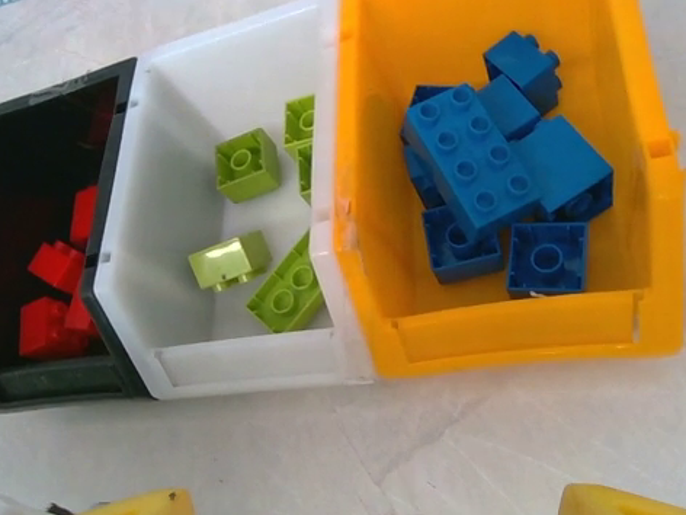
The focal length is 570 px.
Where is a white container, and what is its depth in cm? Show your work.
Location: (208, 88)
Endpoints: (206, 32), (240, 392)
Apparent span = √((240 − 206)² + (392 − 32)²) = 362 px
Real span ≈ 18.5 cm
Depth = focal length × real span / apparent span = 570 × 18.5 / 362 = 29.1 cm
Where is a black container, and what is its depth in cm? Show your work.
Location: (34, 154)
Endpoints: (25, 96), (36, 405)
Apparent span = √((36 − 25)² + (405 − 96)²) = 309 px
Real span ≈ 18.2 cm
Depth = focal length × real span / apparent span = 570 × 18.2 / 309 = 33.6 cm
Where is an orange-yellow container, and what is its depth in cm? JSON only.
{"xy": [419, 22], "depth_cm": 27.9}
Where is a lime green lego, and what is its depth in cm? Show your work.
Location: (247, 157)
Endpoints: (216, 177), (276, 155)
Apparent span = √((276 − 216)² + (177 − 155)²) = 64 px
Real span ≈ 3.8 cm
Depth = focal length × real span / apparent span = 570 × 3.8 / 64 = 33.8 cm
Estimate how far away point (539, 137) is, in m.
0.25
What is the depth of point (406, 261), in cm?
27.7
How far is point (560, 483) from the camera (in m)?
0.24
